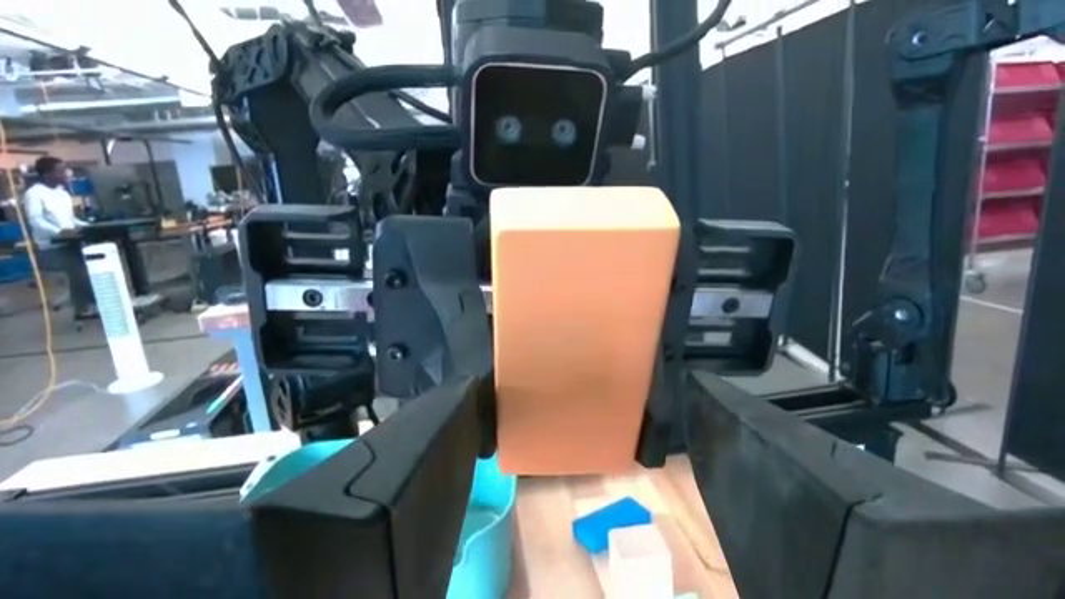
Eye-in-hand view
**Question:** From what you can see on screen, is the yellow block @ <586, 240> up or down from the teal tray @ <478, 571>?
**Answer:** Up.

**Question:** With the gripper fingers opening to 1.3 centimeters, is the yellow block @ <586, 240> narrow enough to fit between them? Answer yes or no.
**Answer:** No.

**Question:** Would getting the yellow block @ <586, 240> to the teal tray @ <478, 571> involve moving it closer to the camera or farther from the camera?
**Answer:** Farther.

